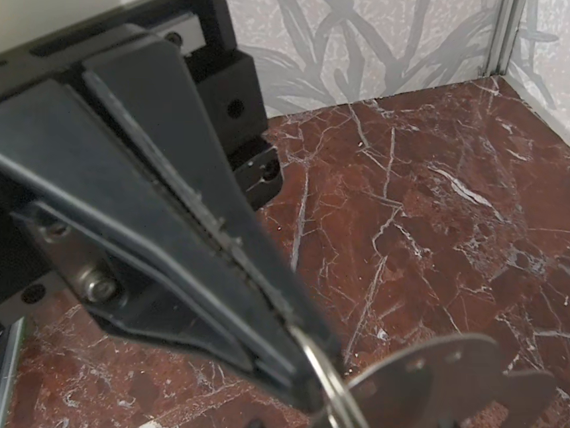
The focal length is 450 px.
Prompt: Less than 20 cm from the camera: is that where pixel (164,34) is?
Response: yes

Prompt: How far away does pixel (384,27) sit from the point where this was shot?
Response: around 70.0 cm

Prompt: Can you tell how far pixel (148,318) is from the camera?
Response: around 12.0 cm

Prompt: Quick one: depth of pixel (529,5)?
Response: around 66.4 cm

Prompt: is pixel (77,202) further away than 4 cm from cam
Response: yes

